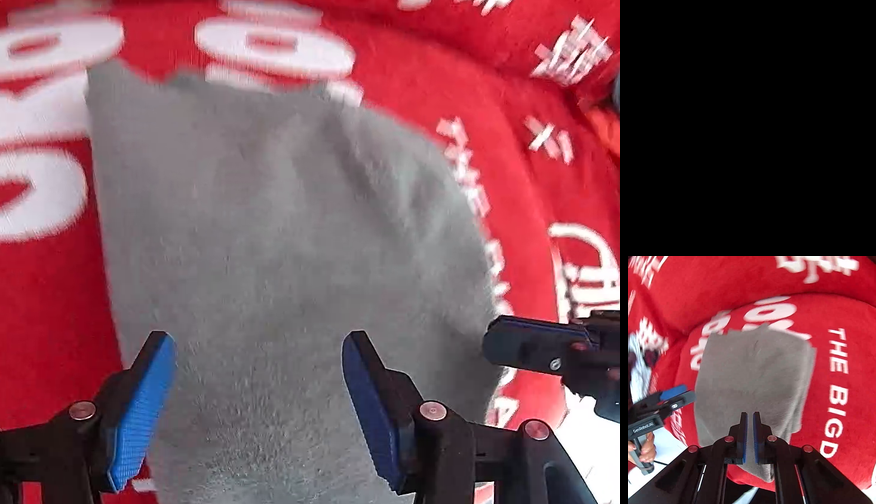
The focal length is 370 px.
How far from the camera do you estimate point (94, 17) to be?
233mm

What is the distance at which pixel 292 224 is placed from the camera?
20.1 centimetres

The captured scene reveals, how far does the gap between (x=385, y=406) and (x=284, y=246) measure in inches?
4.93

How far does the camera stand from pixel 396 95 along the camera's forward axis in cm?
33.4

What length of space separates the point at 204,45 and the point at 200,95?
9.0 centimetres

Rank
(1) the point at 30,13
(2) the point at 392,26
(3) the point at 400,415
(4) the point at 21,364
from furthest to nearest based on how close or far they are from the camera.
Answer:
(2) the point at 392,26
(1) the point at 30,13
(4) the point at 21,364
(3) the point at 400,415

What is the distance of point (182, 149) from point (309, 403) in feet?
0.497

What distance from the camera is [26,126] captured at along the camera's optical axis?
0.614 feet

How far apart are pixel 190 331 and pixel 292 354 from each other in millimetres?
51

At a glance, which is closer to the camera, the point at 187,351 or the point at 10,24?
the point at 187,351

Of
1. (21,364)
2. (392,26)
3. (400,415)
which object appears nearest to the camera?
(400,415)

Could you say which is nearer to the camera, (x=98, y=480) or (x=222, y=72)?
(x=98, y=480)

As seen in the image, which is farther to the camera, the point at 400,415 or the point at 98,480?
the point at 400,415

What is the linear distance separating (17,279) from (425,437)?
0.217 metres

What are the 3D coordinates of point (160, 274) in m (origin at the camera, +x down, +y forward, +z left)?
(0.011, 0.167, 0.072)

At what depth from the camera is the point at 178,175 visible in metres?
0.183

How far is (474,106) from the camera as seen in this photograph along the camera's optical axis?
1.307 ft

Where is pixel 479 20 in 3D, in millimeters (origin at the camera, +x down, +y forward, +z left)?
(-263, 334, -208)

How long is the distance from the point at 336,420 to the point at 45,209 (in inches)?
8.16

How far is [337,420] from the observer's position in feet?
0.567

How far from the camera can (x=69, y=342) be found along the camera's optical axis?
0.555 ft

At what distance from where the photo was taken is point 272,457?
0.522 ft

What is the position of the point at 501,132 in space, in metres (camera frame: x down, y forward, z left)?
(-0.153, 0.419, -0.258)
